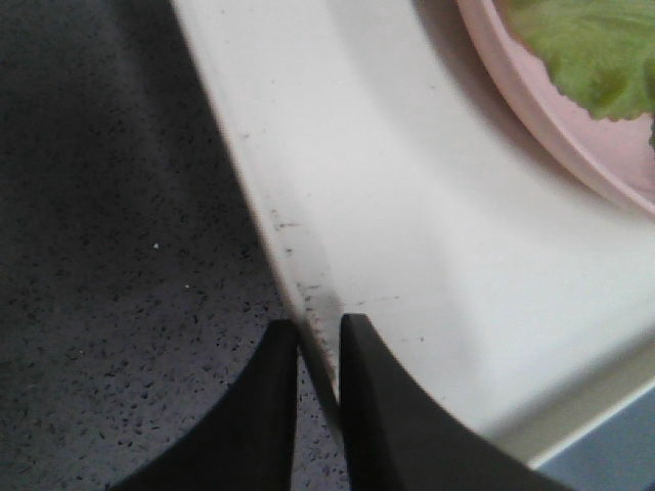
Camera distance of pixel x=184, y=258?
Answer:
218 millimeters.
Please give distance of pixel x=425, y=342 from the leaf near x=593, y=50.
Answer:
112 millimeters.
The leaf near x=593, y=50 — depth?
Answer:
169 millimeters.
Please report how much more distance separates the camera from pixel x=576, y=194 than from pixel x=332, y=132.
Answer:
29 millimeters.
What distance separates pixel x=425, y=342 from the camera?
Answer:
144 millimeters.
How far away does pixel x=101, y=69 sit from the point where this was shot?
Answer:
225 millimeters.
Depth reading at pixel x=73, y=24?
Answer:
225 millimeters.
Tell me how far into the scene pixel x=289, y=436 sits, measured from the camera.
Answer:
87 millimeters.
